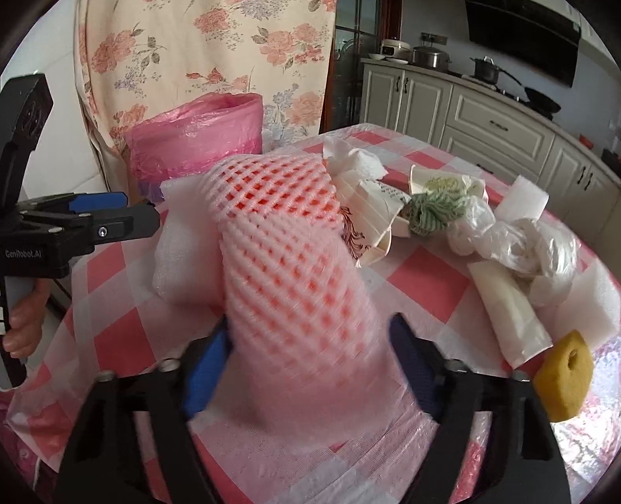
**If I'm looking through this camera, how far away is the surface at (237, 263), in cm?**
11.4 cm

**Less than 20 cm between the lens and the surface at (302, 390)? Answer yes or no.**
yes

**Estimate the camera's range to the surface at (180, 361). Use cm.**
7.4 cm

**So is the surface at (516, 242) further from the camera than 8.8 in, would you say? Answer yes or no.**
no

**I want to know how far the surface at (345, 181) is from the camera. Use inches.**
7.3 in

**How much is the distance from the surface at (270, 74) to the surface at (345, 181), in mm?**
549 mm

